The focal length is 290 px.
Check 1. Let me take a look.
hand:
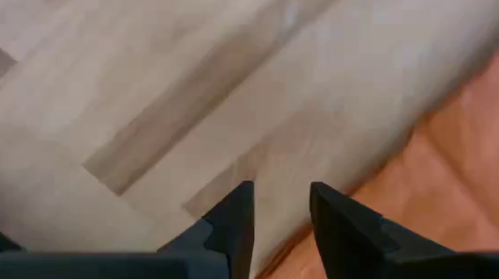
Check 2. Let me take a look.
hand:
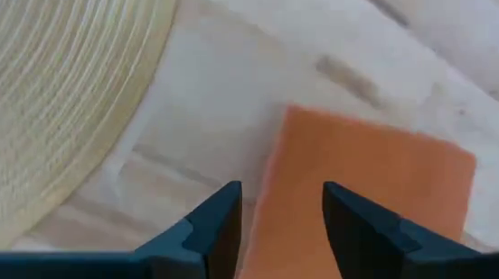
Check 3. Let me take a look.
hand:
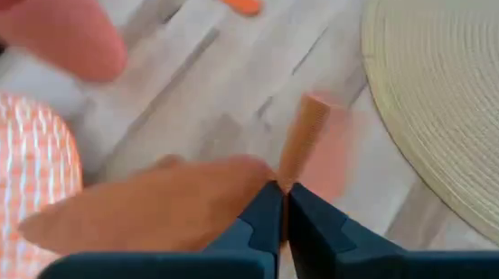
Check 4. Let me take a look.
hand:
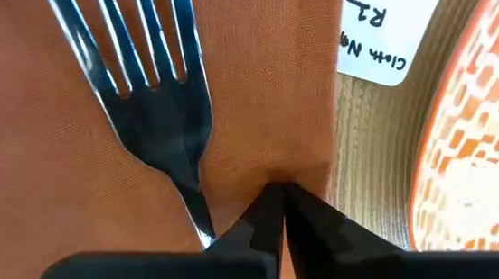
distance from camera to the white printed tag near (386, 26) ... 0.088 meters.
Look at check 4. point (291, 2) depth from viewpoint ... 0.080 meters.
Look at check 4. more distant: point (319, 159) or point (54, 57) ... Point (319, 159).
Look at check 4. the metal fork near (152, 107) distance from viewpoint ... 0.087 meters.
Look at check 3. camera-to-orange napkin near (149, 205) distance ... 0.185 meters.
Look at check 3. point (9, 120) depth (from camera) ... 0.273 meters.
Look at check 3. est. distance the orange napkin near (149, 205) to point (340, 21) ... 0.223 meters.
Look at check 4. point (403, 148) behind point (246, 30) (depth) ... 0.028 meters.
